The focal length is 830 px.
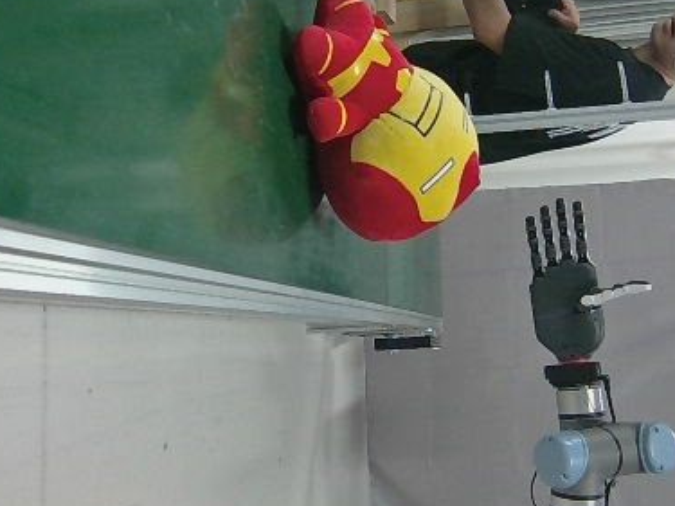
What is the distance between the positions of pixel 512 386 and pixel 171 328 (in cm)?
99.3

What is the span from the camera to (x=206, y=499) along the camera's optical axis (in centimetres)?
89.5

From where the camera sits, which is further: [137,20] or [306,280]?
[306,280]

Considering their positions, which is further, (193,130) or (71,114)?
(193,130)

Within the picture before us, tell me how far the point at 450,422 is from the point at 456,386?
0.239 feet

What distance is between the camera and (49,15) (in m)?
0.272

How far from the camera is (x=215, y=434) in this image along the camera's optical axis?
0.925 metres

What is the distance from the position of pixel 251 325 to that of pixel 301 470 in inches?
12.22

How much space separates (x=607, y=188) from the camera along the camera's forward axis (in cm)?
166.5

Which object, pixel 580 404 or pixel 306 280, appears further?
pixel 580 404

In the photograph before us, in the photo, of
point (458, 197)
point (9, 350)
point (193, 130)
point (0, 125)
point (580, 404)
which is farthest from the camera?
point (580, 404)

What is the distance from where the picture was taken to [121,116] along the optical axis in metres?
0.320

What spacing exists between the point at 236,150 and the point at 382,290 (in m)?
0.467

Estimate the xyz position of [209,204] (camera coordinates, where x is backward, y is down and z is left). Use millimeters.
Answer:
(-406, -24, 62)

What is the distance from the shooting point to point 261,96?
0.496 metres

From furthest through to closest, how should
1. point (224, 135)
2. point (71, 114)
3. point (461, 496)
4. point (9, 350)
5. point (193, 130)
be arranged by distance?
point (461, 496) > point (9, 350) > point (224, 135) > point (193, 130) > point (71, 114)

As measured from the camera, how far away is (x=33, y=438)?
0.598 m

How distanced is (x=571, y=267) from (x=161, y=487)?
0.787 metres

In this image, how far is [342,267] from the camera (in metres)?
0.710

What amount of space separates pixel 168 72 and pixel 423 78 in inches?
11.00

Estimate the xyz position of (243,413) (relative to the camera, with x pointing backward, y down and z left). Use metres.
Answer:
(-1.017, 0.195, 0.114)

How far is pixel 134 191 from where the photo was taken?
1.075 feet

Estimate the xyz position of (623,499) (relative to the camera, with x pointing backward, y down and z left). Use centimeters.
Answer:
(-159.9, 47.5, -55.2)
